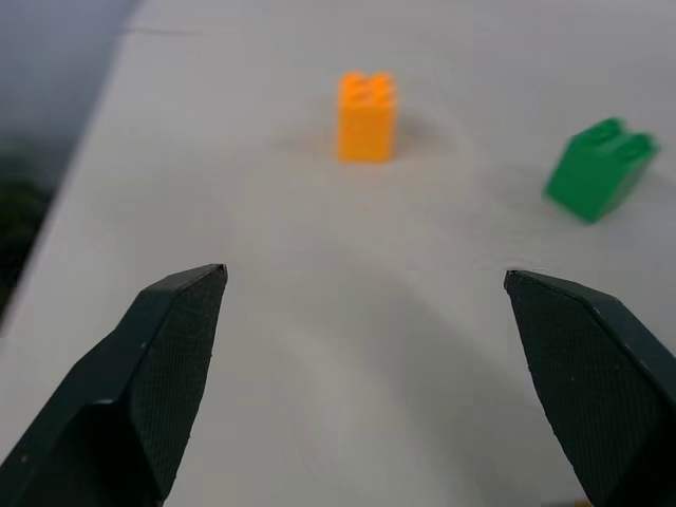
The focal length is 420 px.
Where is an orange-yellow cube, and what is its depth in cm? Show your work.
Position in the image: (367, 105)
Endpoints: (367, 77), (367, 161)
Size in the image = 161 - 77 = 84 px
Actual size ≈ 4.7 cm
Distance = focal length × actual size / size in the image = 420 × 4.7 / 84 = 23.5 cm
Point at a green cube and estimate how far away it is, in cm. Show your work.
Position in the image: (604, 158)
Endpoints: (569, 144), (629, 188)
Size in the image = √((629 - 569)² + (188 - 144)²) = 74 px
Actual size ≈ 3.8 cm
Distance = focal length × actual size / size in the image = 420 × 3.8 / 74 = 21.6 cm
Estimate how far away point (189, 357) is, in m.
0.077
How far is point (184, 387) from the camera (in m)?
0.074
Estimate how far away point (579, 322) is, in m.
0.074
